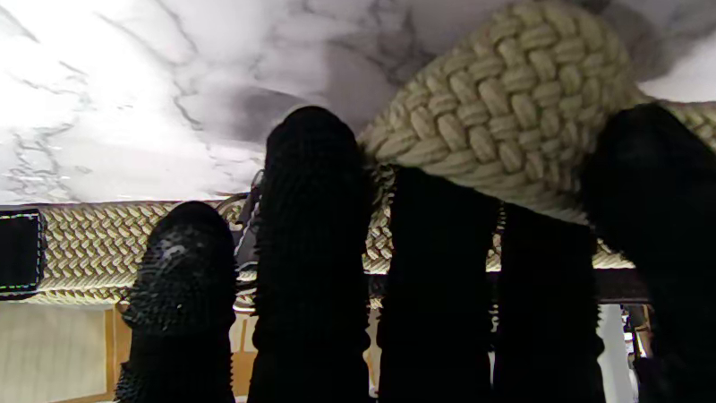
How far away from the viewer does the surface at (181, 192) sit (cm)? 19.0 centimeters
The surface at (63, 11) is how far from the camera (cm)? 8.3 centimeters
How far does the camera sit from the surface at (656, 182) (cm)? 6.6 centimeters
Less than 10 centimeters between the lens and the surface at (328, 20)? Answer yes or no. yes
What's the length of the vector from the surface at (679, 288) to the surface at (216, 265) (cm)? 9.1 centimeters
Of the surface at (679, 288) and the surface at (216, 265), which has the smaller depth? the surface at (679, 288)
